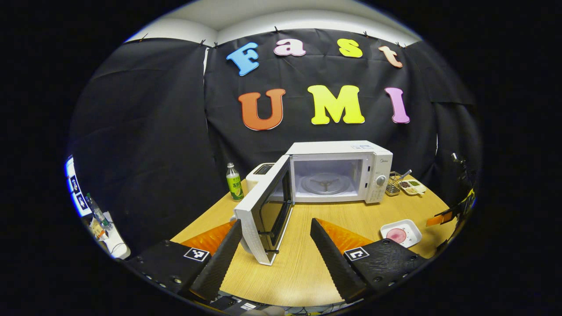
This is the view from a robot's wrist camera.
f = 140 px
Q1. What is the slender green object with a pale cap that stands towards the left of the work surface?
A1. It is a bottle.

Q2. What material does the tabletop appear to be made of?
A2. The tabletop appears to be made of light-coloured wood or a wood-effect laminate.

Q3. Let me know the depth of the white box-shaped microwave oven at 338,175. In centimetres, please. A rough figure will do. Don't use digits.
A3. Sixty-four centimetres.

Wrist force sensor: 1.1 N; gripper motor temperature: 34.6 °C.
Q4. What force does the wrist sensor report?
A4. The wrist sensor reports a force of 1.1 N.

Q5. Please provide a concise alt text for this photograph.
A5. A fisheye view shows a two-fingered gripper facing an open kitchen appliance on a table, with colourful letters on a black curtain behind it.

